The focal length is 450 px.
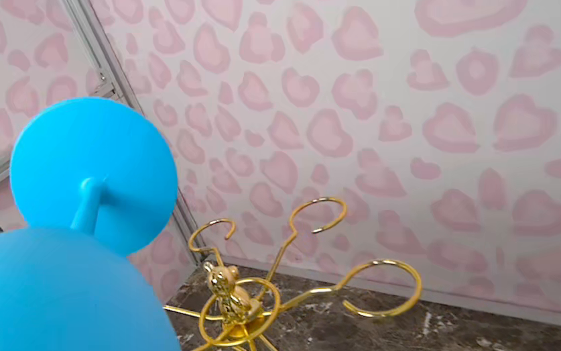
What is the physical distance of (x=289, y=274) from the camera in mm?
847

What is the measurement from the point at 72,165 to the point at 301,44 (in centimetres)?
49.6

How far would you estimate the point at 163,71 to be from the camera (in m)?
0.792

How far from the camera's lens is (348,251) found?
0.786 m

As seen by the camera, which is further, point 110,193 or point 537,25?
point 537,25

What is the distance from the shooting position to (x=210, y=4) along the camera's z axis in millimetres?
676

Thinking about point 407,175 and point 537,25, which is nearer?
point 537,25

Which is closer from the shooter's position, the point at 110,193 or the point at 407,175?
the point at 110,193

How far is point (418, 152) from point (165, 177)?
1.614 ft

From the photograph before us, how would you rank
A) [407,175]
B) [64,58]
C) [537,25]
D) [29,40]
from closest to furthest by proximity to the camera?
[537,25]
[407,175]
[29,40]
[64,58]

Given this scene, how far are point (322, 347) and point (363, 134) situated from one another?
0.293 metres

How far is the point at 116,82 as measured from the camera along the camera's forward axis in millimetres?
836

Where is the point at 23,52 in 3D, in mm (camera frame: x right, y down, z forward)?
(-444, -199, 722)

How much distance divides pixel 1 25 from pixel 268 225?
0.570 m

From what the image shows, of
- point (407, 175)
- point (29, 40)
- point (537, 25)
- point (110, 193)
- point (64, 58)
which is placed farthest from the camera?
point (64, 58)

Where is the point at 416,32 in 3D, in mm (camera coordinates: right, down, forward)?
(143, -146, 560)

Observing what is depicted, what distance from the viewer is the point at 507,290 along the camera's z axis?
668 millimetres

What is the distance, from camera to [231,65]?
2.338 ft

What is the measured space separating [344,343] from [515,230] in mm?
257

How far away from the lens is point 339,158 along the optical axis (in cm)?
69.8

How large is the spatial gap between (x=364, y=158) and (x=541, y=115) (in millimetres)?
206

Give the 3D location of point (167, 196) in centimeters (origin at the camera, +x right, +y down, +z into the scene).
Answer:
(-5.1, 0.9, 19.3)

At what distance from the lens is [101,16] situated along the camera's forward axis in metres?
0.799
